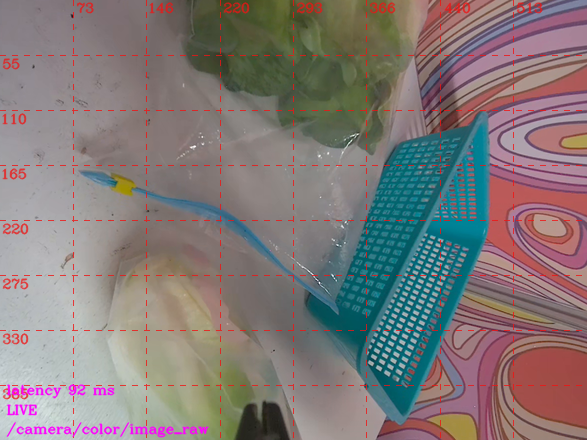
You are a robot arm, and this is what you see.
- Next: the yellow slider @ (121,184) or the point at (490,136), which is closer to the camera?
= yellow slider @ (121,184)
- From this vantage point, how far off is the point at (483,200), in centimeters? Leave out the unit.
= 56.0
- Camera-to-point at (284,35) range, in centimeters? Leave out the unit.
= 20.4
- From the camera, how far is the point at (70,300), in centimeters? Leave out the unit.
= 20.5
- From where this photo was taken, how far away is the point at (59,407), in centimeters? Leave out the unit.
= 21.1
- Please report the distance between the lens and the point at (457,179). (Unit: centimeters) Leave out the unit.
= 54.8
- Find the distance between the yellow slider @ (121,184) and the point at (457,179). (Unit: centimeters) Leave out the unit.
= 49.5
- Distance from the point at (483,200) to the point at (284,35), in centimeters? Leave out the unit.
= 47.1
